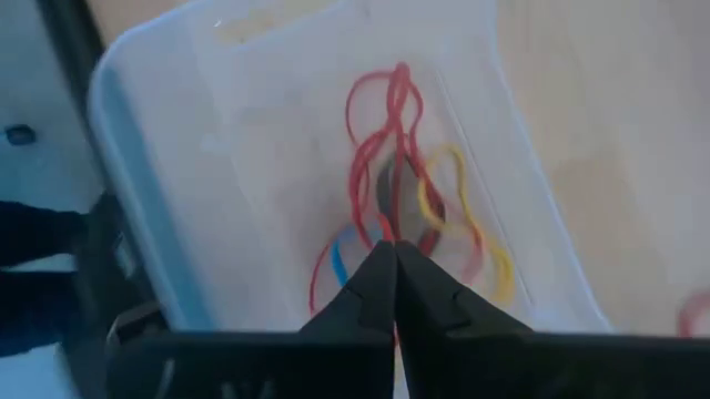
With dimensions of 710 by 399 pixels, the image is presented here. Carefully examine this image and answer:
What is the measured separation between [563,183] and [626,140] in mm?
37

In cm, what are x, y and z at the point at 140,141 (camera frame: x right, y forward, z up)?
(-11.7, 19.6, 3.2)

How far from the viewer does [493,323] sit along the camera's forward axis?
6.0 cm

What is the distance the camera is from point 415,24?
0.604ft

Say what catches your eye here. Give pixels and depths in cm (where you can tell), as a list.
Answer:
- red rubber band (399,146)
- bin (168,166): 19.5 cm

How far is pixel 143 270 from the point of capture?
0.181 meters

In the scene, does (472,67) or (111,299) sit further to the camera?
(472,67)

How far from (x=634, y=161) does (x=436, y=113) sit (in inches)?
3.95

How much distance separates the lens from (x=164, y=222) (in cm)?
19.5

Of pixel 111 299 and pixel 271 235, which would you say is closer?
pixel 111 299

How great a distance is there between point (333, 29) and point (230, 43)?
0.183 feet

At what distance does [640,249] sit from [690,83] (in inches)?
3.32

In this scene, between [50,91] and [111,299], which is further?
[50,91]

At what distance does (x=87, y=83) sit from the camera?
19.3 centimetres

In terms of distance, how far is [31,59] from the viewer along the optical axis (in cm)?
19.4

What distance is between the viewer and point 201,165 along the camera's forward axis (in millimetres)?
194

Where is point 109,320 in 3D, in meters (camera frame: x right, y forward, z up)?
(-0.104, 0.152, -0.052)

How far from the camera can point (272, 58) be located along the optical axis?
0.190m
